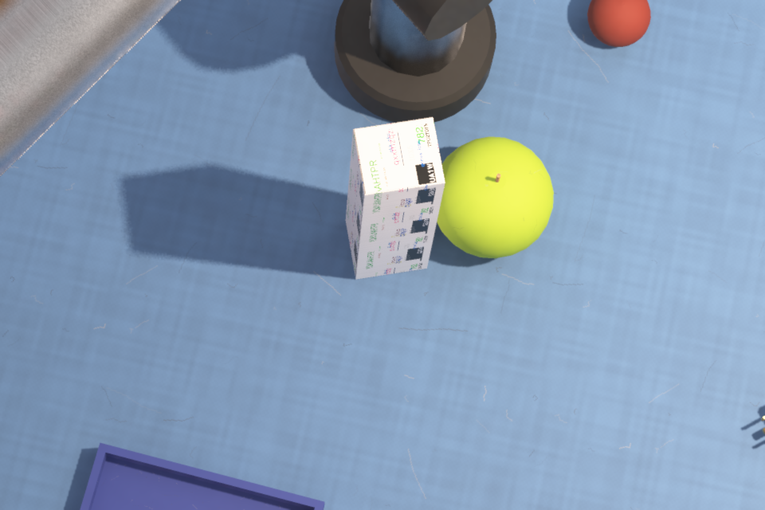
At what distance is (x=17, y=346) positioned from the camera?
56.70 inches

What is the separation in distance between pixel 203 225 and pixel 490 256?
180mm

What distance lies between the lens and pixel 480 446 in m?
1.434

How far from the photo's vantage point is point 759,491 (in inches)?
56.43

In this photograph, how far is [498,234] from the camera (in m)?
1.413

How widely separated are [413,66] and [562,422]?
0.235 meters

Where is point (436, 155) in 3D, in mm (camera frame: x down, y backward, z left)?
(-54, -1298, -30)

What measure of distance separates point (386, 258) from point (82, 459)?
21.9 cm

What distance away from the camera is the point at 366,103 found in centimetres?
147.6

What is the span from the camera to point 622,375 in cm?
145.0

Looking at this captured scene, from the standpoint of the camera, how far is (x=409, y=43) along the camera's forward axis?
141.0cm

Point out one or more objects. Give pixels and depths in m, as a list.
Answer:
- ball (618,21): 1.474 m

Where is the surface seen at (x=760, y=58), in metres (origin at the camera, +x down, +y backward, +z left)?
(-0.125, -1.510, -0.241)

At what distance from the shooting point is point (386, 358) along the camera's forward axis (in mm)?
1447

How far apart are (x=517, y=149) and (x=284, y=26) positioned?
18.3cm
